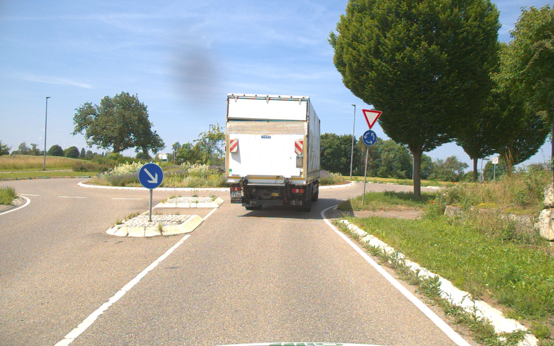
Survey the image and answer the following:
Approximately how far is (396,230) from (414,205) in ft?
29.6

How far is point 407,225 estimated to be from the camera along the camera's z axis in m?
11.0

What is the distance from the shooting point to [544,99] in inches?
437

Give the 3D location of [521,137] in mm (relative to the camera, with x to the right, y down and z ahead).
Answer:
(16731, -2182, 32476)

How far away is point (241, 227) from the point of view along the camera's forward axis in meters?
12.0

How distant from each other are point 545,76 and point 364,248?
22.7 ft

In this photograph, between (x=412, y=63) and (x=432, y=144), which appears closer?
(x=412, y=63)

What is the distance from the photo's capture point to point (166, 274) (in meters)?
6.71

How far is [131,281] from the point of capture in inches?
240

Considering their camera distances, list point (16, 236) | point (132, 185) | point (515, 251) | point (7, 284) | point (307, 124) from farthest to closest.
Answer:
1. point (132, 185)
2. point (307, 124)
3. point (16, 236)
4. point (515, 251)
5. point (7, 284)

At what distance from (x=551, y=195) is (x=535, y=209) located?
2.20ft

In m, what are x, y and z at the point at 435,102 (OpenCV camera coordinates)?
(6.47, -2.69, 19.52)

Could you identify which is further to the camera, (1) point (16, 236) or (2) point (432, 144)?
(2) point (432, 144)

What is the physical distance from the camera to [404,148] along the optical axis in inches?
828

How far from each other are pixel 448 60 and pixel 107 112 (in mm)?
69545

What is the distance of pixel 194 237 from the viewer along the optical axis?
1025 centimetres

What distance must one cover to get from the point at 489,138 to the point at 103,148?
67934mm

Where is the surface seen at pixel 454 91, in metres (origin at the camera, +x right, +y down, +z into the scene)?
(6.78, -2.93, 18.26)

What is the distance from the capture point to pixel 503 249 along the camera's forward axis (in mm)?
7991

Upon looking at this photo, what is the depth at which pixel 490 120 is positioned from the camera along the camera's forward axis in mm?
26368

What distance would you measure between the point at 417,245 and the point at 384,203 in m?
11.2

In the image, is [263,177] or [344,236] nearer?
[344,236]

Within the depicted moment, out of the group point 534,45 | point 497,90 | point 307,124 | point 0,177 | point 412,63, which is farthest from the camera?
point 0,177
